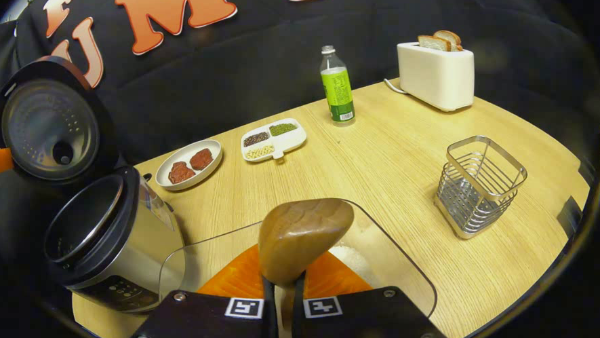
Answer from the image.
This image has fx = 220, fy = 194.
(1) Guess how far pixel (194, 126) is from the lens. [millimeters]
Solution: 661
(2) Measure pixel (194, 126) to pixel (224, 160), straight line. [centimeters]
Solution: 25.2
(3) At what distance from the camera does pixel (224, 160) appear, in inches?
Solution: 20.7
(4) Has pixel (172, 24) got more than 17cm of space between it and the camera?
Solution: Yes
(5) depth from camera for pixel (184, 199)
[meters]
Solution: 0.433
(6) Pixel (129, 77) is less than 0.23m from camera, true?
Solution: No
